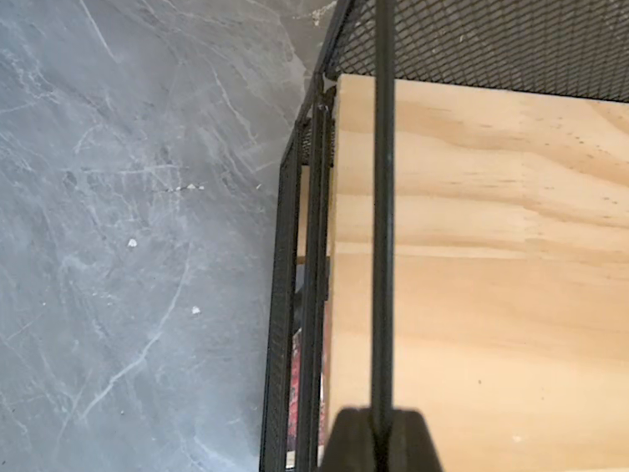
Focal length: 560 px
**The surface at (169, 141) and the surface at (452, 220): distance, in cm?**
21.0

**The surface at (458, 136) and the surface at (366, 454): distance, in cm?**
12.0

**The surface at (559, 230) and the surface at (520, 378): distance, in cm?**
4.7

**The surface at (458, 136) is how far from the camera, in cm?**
18.3

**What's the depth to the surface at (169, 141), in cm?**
33.8

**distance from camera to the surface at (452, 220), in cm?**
18.1

